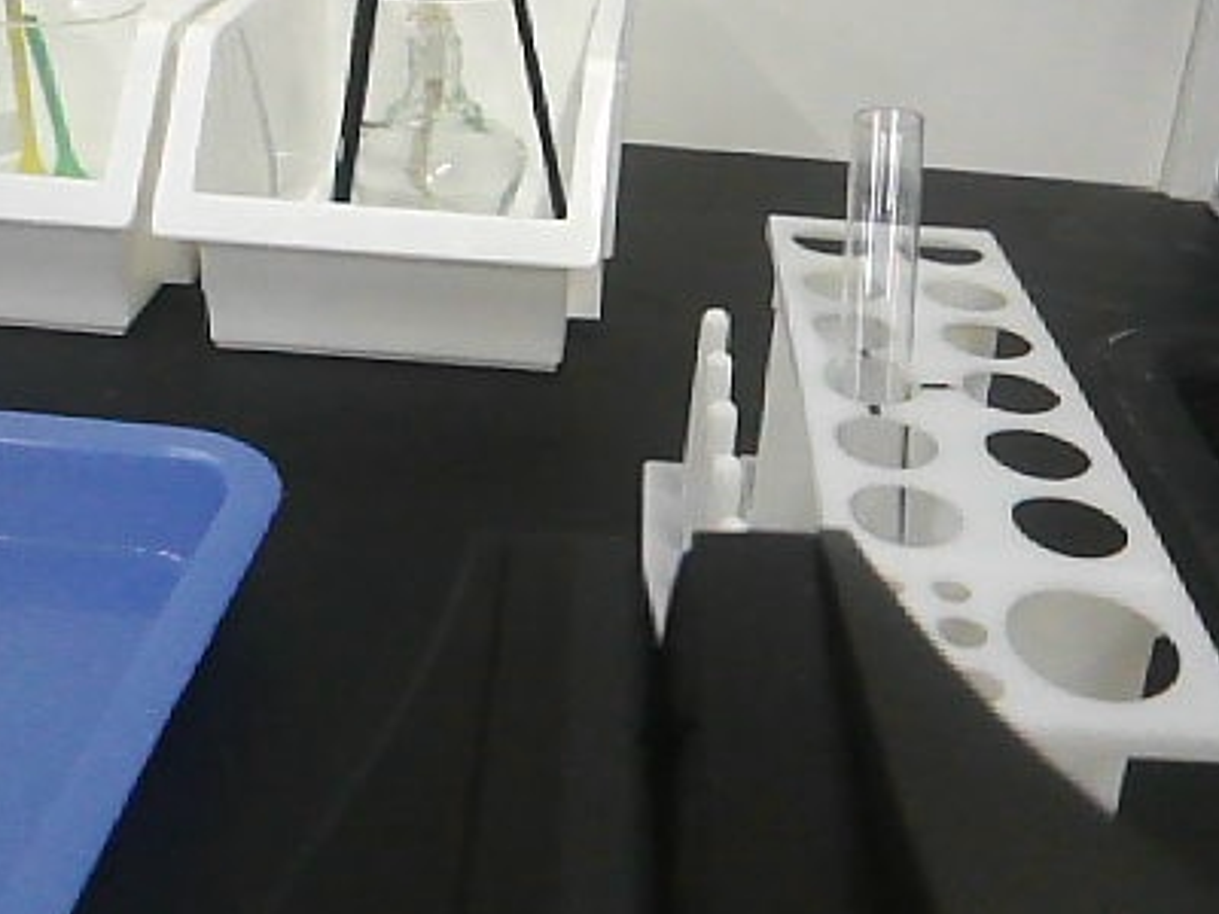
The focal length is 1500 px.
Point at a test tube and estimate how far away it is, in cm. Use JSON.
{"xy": [885, 150], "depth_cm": 36.6}
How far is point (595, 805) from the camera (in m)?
0.08
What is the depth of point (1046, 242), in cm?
72.2
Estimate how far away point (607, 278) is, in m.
0.64
